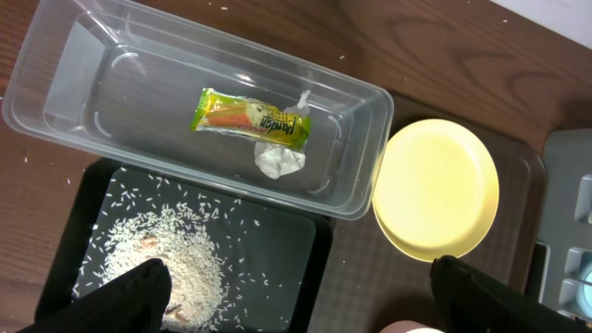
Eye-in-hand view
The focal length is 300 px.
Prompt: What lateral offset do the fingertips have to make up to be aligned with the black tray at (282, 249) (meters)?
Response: 0.019 to the left

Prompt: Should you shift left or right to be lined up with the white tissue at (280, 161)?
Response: left

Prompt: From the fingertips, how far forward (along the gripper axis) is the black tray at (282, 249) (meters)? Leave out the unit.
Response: 0.221

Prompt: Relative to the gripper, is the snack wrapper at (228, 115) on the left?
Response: yes

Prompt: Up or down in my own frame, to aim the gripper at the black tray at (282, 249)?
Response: down

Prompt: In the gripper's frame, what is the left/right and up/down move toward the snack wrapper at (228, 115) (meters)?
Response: 0.078 to the left, 0.024 down

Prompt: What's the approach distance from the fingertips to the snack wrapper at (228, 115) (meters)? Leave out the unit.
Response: 0.260

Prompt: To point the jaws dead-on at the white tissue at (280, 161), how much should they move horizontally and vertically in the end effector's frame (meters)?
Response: 0.019 to the left, 0.073 down

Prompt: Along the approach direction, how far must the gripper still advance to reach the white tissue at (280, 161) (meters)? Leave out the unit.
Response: 0.240

